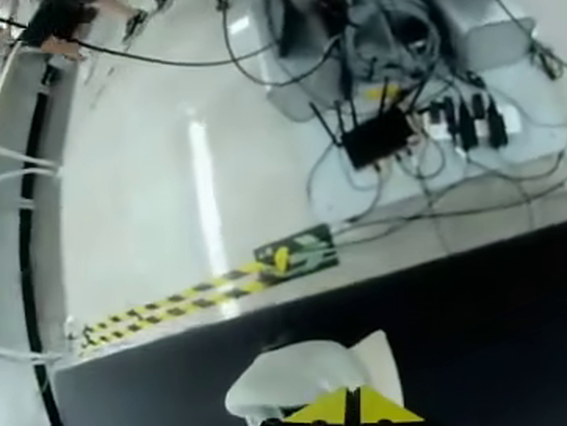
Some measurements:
How far is pixel (119, 27) from where the picture was taken? In m, please. Return JSON.
=> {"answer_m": 2.28}
Pixel (433, 370) and pixel (249, 115): which of them is farther from the lens? Return JSON.
=> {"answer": "pixel (249, 115)"}
If you measured from the camera, would pixel (201, 71) or pixel (80, 303) be closer? Return JSON.
=> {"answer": "pixel (201, 71)"}
In this picture, how far from the camera is pixel (307, 115)? In m, please. Return JSON.
=> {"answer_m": 1.01}
need distance pixel (249, 115) to pixel (119, 27)
In m, please. Return JSON.
=> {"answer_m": 2.05}
How far is it from pixel (232, 262) over to pixel (201, 71)? In m, please. Return JSON.
=> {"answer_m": 0.98}
